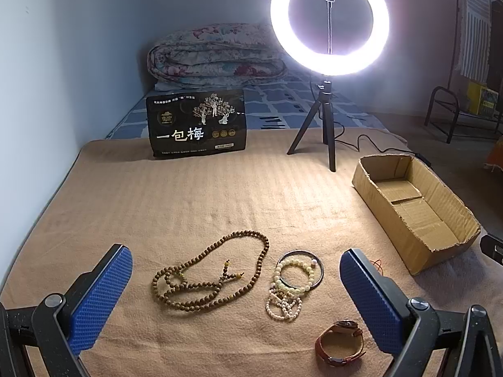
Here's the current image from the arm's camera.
To put the cardboard box at column 426, row 222 dead centre, is aiming the camera a bit more to the right the correct fix?
A. yes
B. no
=> A
If the image were cropped to keep only x >= width / 2, would the brown leather watch be cut out?
A. no
B. yes
=> A
